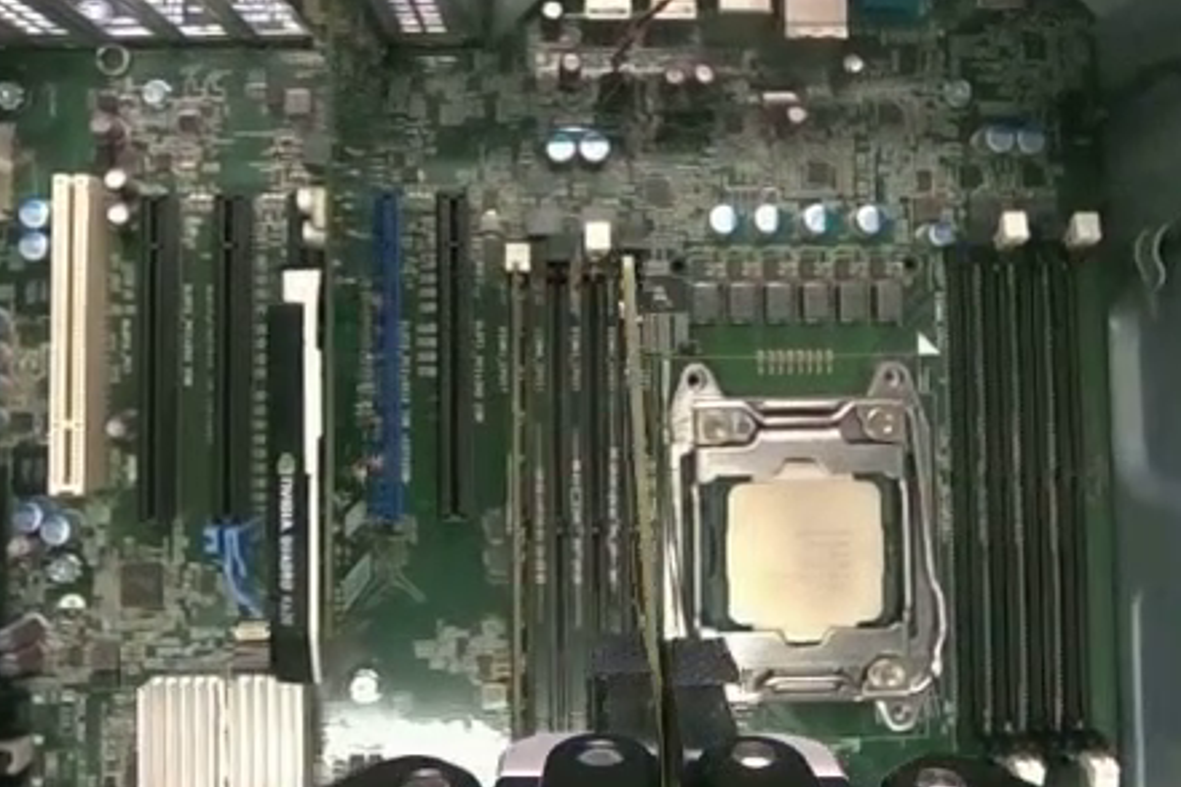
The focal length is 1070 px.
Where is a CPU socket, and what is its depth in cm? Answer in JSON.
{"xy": [802, 558], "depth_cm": 29.0}
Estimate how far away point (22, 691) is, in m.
0.29
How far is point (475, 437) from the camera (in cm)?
29.5
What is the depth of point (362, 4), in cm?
25.5
